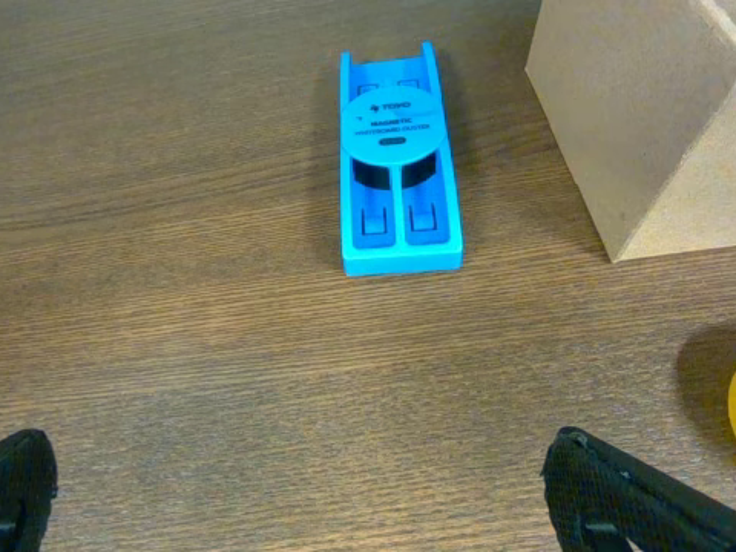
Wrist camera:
The blue magnetic whiteboard duster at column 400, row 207 is located one hundred fifty millimetres from the end effector's fingertips.
Taken left-right from the claw, the box at column 666, row 98 is located one hundred twenty-two millimetres to the right.
To be level with the box at column 666, row 98, the gripper must still advance one hundred four millimetres.
The gripper, to aim squarely at the box at column 666, row 98, must move in the image up.
